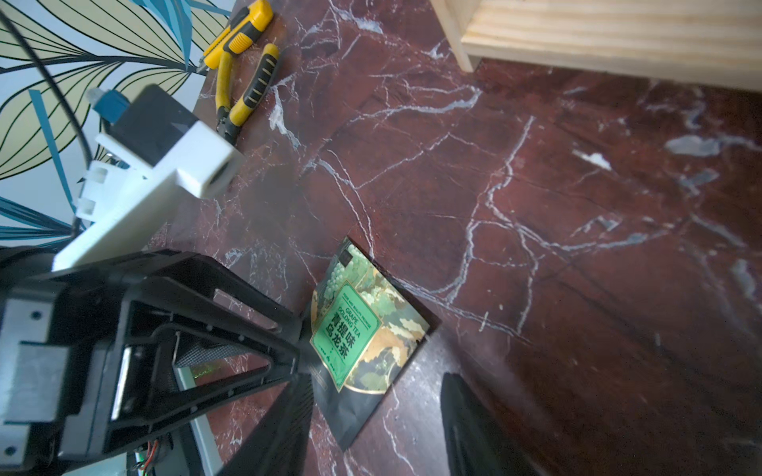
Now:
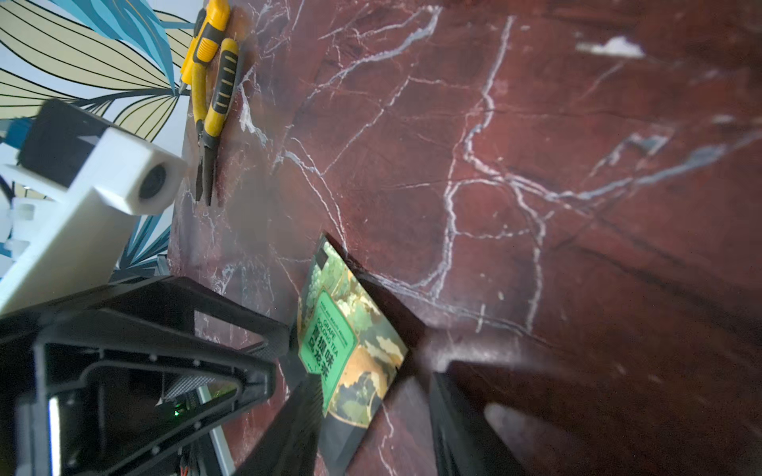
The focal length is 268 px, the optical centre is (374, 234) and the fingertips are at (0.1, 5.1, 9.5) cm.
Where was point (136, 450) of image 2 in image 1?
[177, 407]
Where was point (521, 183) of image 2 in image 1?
[525, 231]
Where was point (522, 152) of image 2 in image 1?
[529, 210]
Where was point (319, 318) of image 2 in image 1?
[341, 307]
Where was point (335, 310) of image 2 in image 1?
[359, 300]
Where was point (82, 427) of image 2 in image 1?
[136, 379]
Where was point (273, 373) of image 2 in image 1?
[299, 356]
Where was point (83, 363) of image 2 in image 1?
[152, 322]
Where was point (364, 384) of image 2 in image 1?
[384, 358]
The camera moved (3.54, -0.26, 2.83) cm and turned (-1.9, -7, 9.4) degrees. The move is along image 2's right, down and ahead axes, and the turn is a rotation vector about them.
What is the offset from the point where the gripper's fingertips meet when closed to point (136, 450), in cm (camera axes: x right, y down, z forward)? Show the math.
Same point in image 1: (177, 407)
Lens distortion: small
Corrected for the turn = (177, 407) rotated by (1.9, 7, -9.4) degrees = (253, 408)
Parallax in x = 253 - 136 = 117 px
Pixels from centre = 253 - 374 = -121 px
Depth = (focal length × move right - pixels from centre × move ahead) / parallax = (268 × 3.54 - (-121) × 2.83) / 117 = (948.72 - (-342.43)) / 117 = 1291.15 / 117 = 11.0 cm
Right of the camera ≈ -9.8 cm
Down from the camera ≈ 8.3 cm
From the fingertips = (right, down, depth) - fingertips = (-9.8, 8.3, 11.0) - (0.1, 5.1, 9.5) = (-9.9, 3.2, 1.5) cm
Between the fingers? no
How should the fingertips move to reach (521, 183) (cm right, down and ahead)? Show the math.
Same point in image 1: (525, 231)
Lens distortion: small
Corrected for the turn = (525, 231) rotated by (1.9, 7, -9.4) degrees = (568, 192)
Parallax in x = 568 - 521 = 47 px
Pixels from centre = 568 - 374 = 194 px
Depth = (focal length × move right - pixels from centre × move ahead) / parallax = (268 × 3.54 - 194 × 2.83) / 47 = (948.72 - 549.02) / 47 = 399.7 / 47 = 8.5 cm
Right of the camera = (x - centre x) × depth / focal length = (521 - 374) × 8.5 / 268 = 4.7 cm
Down from the camera = (y - centre y) × depth / focal length = (183 - 234) × 8.5 / 268 = -1.6 cm
From the fingertips = (right, down, depth) - fingertips = (4.7, -1.6, 8.5) - (0.1, 5.1, 9.5) = (4.6, -6.7, -1.0) cm
Between the fingers? no
